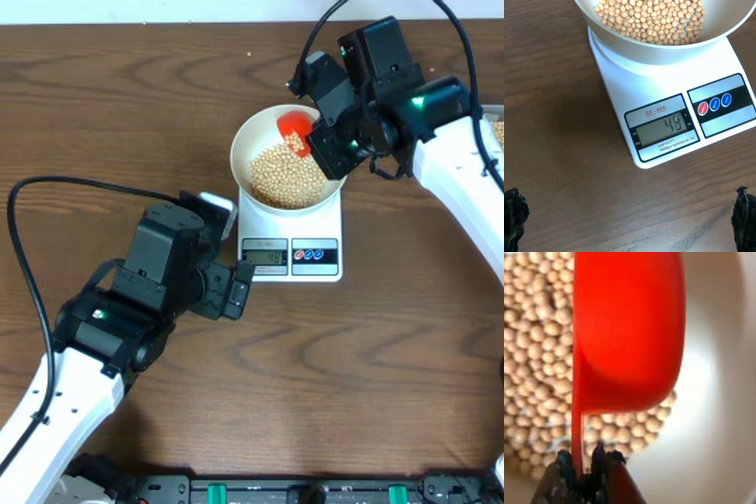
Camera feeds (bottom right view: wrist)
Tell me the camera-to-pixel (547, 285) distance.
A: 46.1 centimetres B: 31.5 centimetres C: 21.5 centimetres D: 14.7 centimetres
C
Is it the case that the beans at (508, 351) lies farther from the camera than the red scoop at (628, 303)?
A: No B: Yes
B
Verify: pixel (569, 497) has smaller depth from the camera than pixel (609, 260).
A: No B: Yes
B
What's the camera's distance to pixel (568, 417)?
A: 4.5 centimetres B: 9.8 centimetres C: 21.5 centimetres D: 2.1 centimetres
C
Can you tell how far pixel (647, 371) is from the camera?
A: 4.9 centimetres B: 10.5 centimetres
B
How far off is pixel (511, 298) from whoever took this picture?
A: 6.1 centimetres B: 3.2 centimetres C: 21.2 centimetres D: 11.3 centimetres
C
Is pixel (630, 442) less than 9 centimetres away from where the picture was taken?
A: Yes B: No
B
